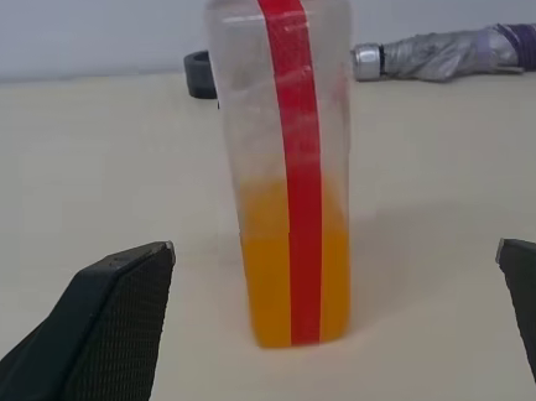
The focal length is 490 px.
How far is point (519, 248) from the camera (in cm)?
9.7
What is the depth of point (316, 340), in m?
0.197
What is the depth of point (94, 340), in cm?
6.5
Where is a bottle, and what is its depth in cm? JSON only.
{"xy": [279, 26], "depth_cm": 13.6}
